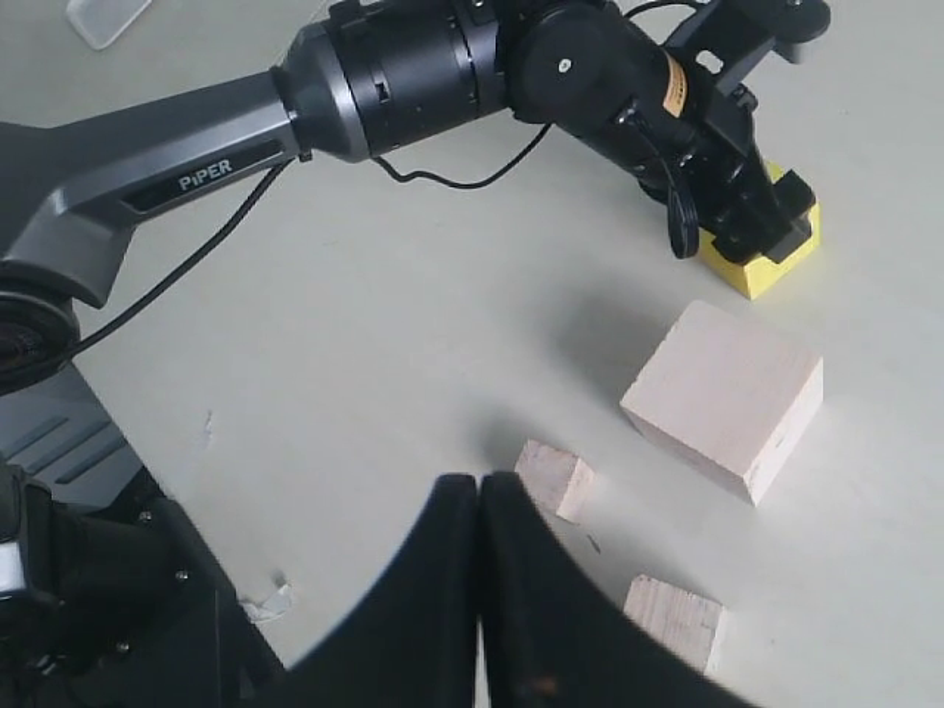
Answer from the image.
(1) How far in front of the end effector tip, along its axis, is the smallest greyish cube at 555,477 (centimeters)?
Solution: 31.0 centimeters
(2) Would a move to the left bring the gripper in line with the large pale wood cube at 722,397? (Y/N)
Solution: N
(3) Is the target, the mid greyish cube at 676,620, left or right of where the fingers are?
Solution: right
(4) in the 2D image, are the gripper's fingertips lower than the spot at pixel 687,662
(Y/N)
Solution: N
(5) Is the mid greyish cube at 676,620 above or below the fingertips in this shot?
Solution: below
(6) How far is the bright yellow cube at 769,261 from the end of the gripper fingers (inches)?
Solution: 16.3 inches
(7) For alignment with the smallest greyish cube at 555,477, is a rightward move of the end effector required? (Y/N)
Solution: Y
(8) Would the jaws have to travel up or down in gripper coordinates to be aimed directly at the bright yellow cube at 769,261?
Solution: down
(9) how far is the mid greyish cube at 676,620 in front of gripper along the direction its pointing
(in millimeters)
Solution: 220 millimeters
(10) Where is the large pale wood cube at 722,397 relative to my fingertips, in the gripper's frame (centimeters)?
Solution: 14.4 centimeters to the right; 10.7 centimeters down; 26.8 centimeters forward
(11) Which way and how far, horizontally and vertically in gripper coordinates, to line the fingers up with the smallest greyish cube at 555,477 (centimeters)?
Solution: 5.8 centimeters to the right; 18.5 centimeters down
